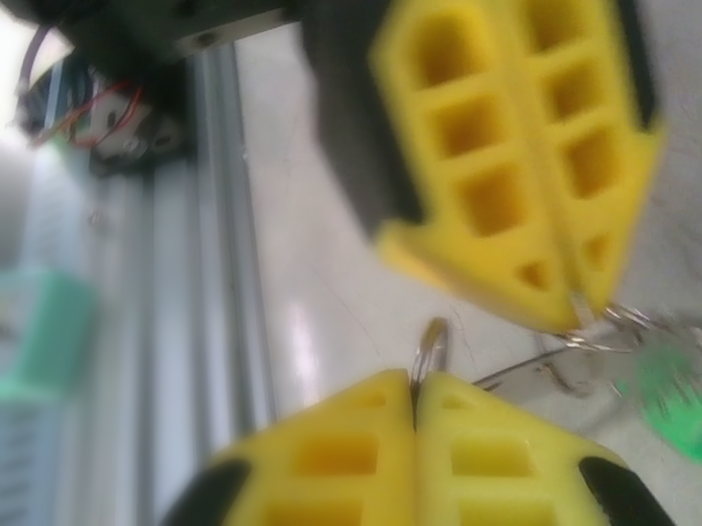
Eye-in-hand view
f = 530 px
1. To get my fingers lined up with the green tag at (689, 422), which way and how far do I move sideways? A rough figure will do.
0.11 m right.
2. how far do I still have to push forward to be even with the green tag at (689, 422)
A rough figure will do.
0.08 m.
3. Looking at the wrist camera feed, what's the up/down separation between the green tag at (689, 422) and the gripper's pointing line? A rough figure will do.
0.09 m down.
